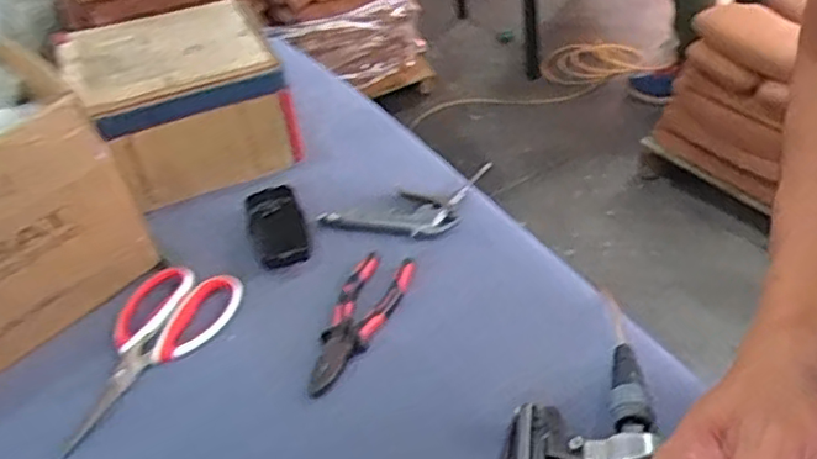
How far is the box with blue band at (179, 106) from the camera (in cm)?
81.5
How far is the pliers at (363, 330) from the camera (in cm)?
60.5
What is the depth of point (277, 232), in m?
0.693
